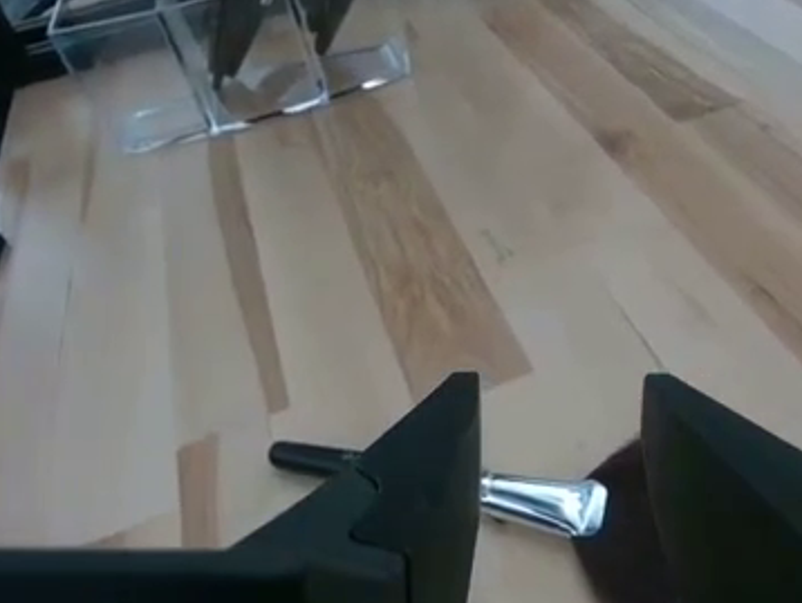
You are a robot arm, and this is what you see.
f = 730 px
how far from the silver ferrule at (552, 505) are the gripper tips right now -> 4.8 inches
